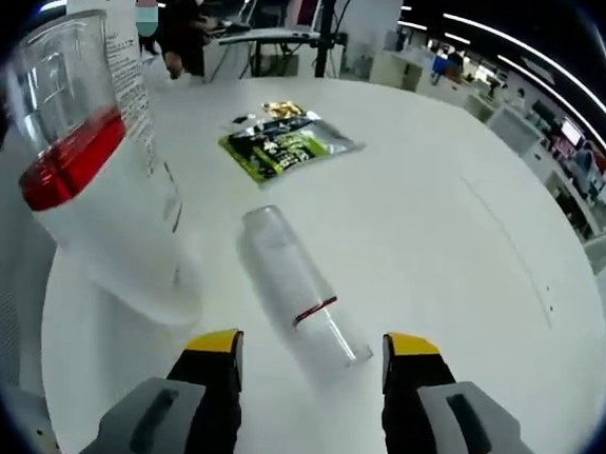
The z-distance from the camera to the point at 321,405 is 10.4 cm.
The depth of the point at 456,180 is 27.2 cm.
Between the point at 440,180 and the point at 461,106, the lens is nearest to the point at 440,180.
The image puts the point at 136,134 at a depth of 7.4 cm.
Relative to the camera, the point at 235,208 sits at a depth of 19.4 cm.
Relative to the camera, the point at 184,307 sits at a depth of 11.3 cm.
